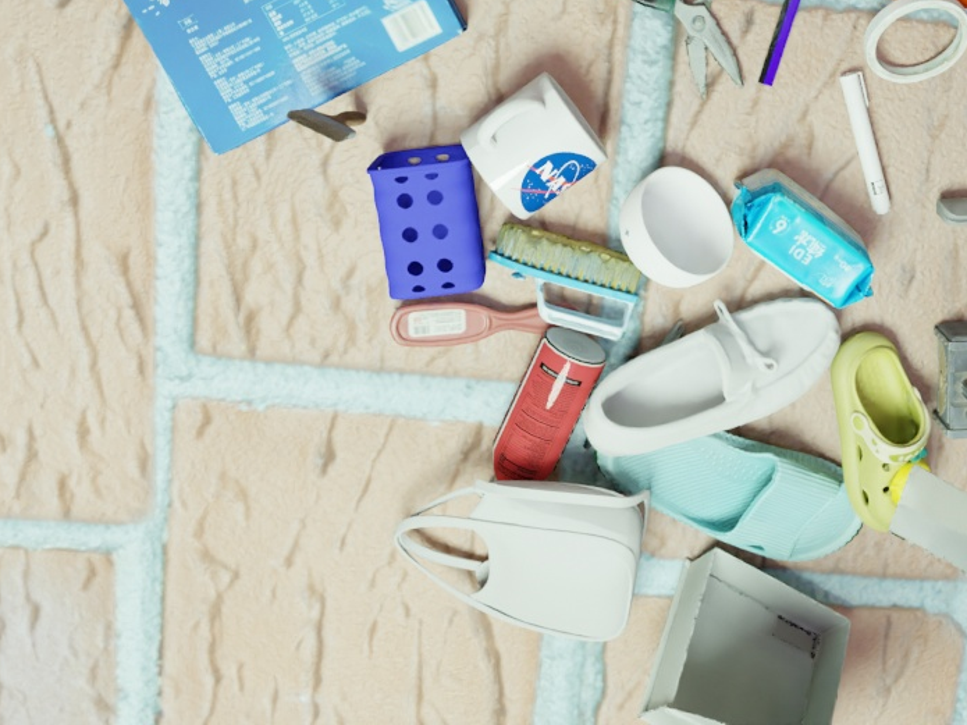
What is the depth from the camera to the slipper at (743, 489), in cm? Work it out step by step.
Edges: (597, 455), (860, 524)
True size parallel to the image plane ≈ 25.1 cm
Size in the image = sqrt((860 - 597)^2 + (524 - 455)^2) = 272 px
Focal length ≈ 1280 px
Distance = focal length * true size / size in the image = 1280 * 25.1 / 272 = 118.1 cm
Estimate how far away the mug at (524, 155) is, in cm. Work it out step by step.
Edges: (485, 183), (580, 112)
True size parallel to the image plane ≈ 9.9 cm
Size in the image = sqrt((580 - 485)^2 + (183 - 112)^2) = 119 px
Distance = focal length * true size / size in the image = 1280 * 9.9 / 119 = 106.5 cm
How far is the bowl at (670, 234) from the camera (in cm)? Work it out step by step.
Edges: (677, 166), (677, 288)
True size parallel to the image plane ≈ 10.7 cm
Size in the image = 288 - 166 = 122 px
Distance = focal length * true size / size in the image = 1280 * 10.7 / 122 = 112.3 cm
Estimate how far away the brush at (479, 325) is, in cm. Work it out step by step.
Edges: (390, 323), (548, 323)
True size parallel to the image plane ≈ 14.2 cm
Size in the image = 548 - 390 = 158 px
Distance = focal length * true size / size in the image = 1280 * 14.2 / 158 = 115.0 cm
